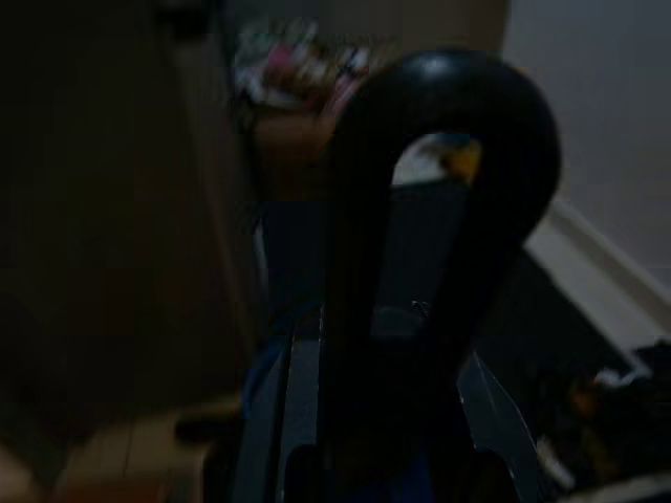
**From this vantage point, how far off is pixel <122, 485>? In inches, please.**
roughly 28.9 inches

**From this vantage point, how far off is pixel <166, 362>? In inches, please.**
roughly 32.5 inches

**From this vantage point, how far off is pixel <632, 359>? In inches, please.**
roughly 38.5 inches

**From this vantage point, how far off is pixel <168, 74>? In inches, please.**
roughly 19.6 inches

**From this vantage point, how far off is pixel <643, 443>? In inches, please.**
roughly 31.6 inches

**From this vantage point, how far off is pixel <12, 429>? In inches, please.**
roughly 30.7 inches

